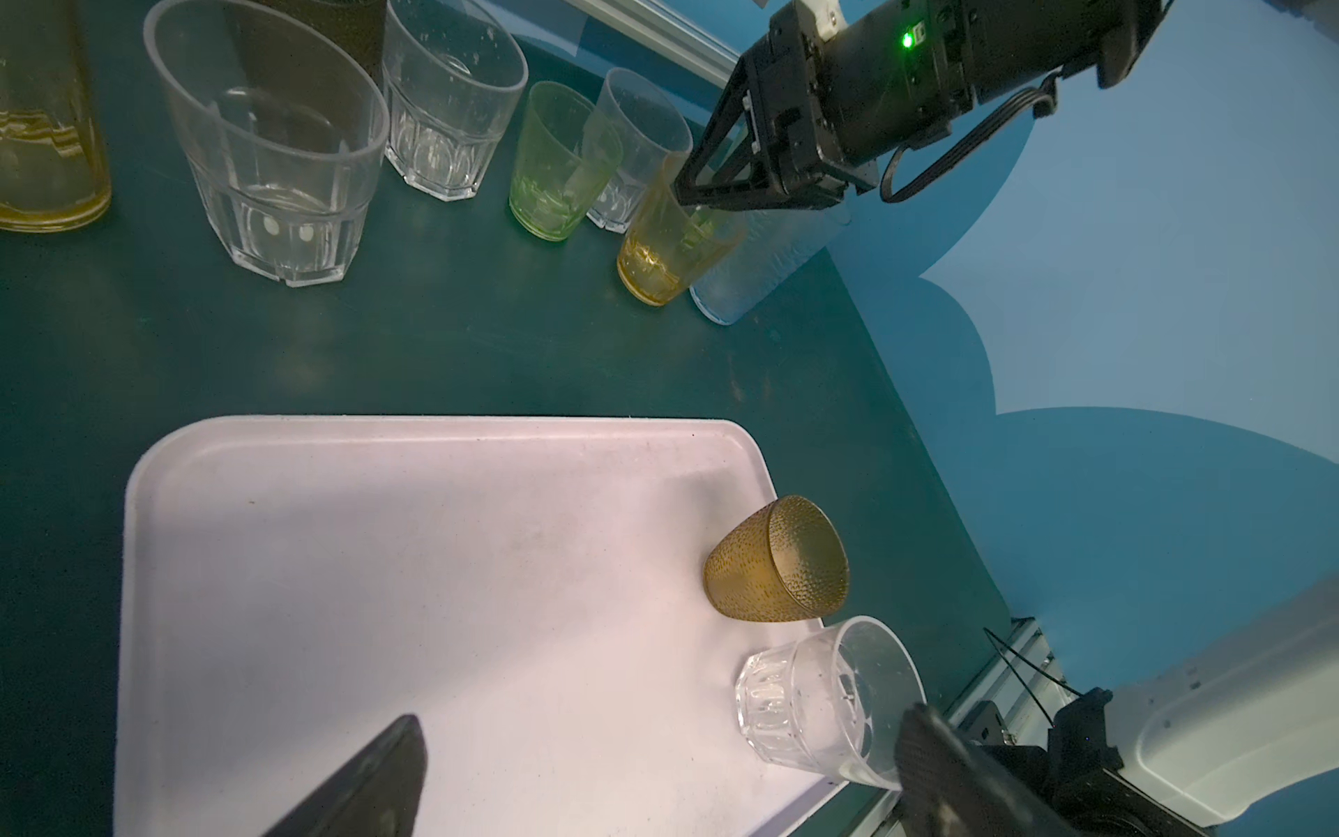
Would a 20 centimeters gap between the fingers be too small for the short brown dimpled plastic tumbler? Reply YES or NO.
NO
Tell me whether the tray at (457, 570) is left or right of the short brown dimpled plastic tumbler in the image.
left
